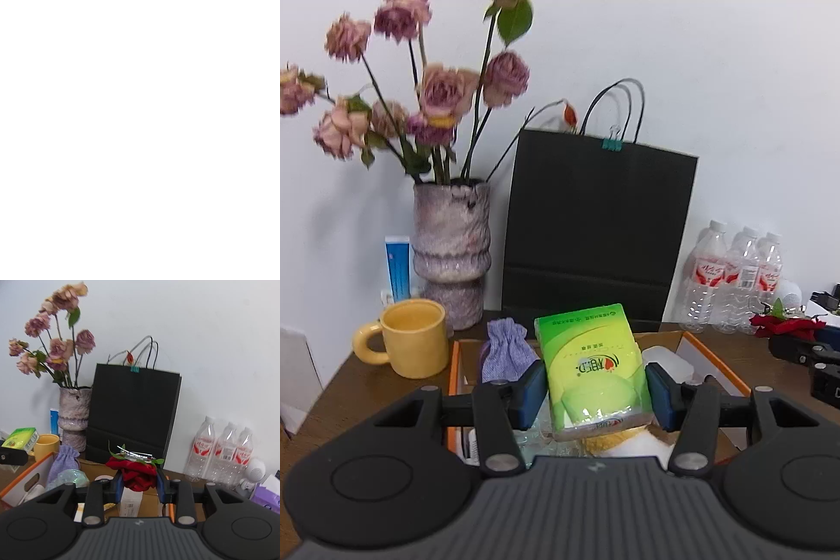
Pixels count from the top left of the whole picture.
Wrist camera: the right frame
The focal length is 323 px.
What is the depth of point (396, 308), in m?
0.398
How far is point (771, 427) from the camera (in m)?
0.069
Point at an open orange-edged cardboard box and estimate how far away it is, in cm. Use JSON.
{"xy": [713, 357], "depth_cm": 41.3}
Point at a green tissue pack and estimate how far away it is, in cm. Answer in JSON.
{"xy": [592, 365], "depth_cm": 14.6}
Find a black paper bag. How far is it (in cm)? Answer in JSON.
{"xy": [601, 232], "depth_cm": 44.9}
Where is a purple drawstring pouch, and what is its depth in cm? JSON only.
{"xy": [506, 357], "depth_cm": 34.8}
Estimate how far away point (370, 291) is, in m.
0.565
